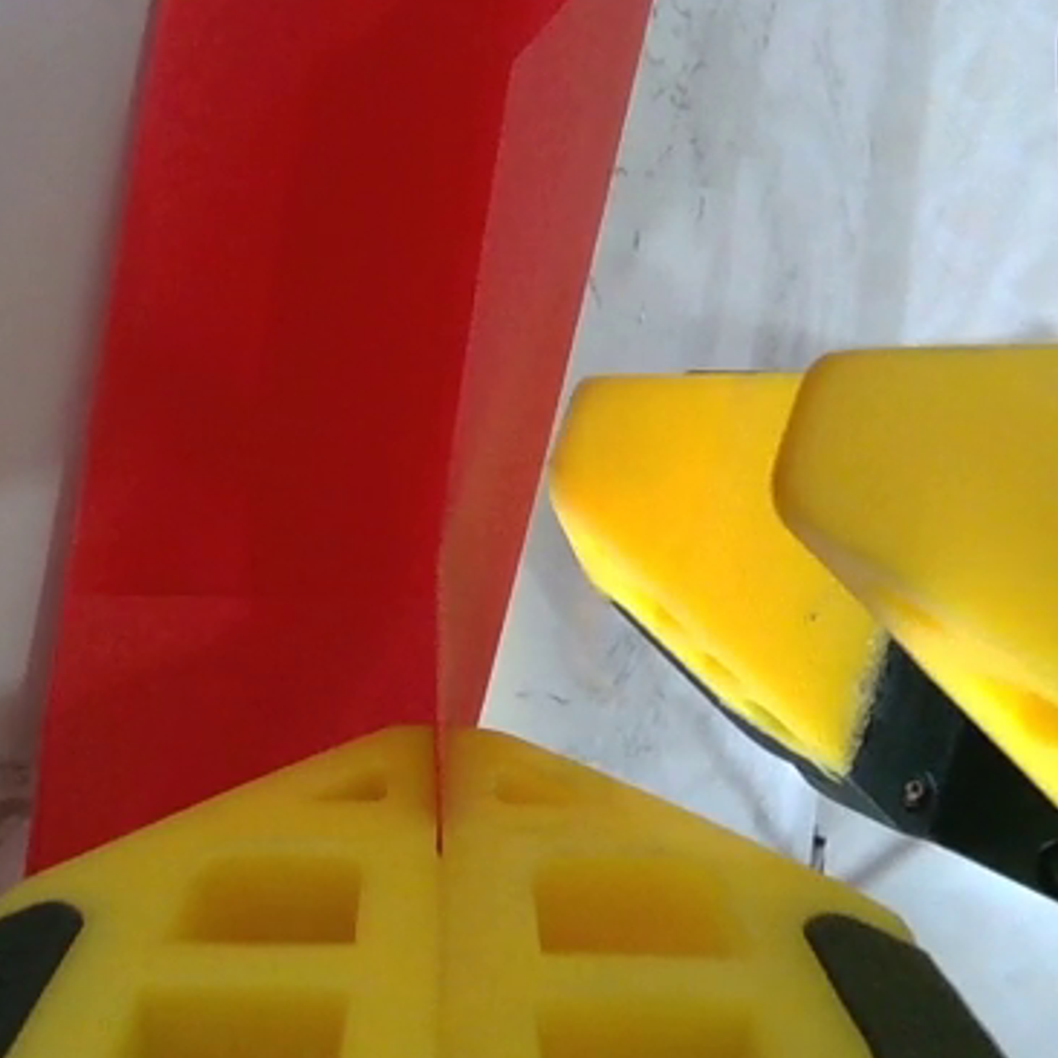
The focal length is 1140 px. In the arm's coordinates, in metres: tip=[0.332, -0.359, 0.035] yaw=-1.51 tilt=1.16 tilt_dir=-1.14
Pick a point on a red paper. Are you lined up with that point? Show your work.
Red paper: pixel (391, 59)
Where the gripper would land if it went straight down: (218, 736)
Gap right in the picture ~ 0.029 m
Gap up in the picture ~ 0.063 m
Picture right, in the arm's axes = (cos(yaw), sin(yaw)) = (cos(-1.51), sin(-1.51)) = (0.061, -0.998)
Picture up, in the arm's axes = (-sin(yaw), cos(yaw)) = (0.998, 0.061)
Move = gap right * picture right + gap up * picture up = 0.029 * (0.061, -0.998) + 0.063 * (0.998, 0.061) = (0.065, -0.025) m
Target = tip + move = (0.332, -0.359) + (0.065, -0.025) = (0.397, -0.384) m
Distance to move = sqrt(0.065**2 + (-0.025)**2) = 0.070 m
Lined up (within 0.02 m)? 0.070 >= 0.02, so no
